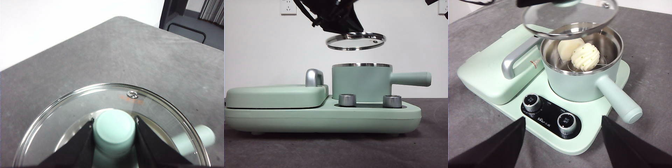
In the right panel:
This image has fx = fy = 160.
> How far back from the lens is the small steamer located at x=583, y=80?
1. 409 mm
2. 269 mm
2.
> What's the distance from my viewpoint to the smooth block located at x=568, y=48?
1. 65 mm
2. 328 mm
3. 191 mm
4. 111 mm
2.
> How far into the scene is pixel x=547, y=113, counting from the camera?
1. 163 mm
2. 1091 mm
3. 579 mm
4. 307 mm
4.
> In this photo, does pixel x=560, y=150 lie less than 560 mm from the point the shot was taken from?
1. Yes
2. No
1.
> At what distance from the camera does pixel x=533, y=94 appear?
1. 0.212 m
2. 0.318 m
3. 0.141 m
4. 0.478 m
2.
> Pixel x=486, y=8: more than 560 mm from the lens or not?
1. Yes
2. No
1.
